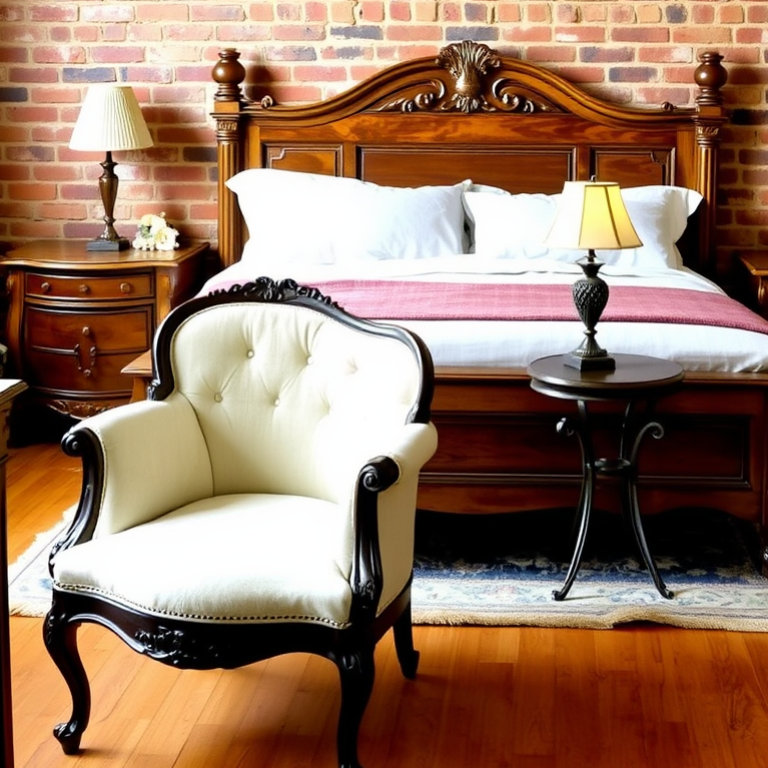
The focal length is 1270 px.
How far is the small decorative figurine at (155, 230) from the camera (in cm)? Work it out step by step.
Opposite edges: (132, 240), (179, 240)
Physical size ≈ 19.3 cm
Size in the image = 179 - 132 = 47 px
Depth = focal length * physical size / size in the image = 1270 * 19.3 / 47 = 521.5 cm
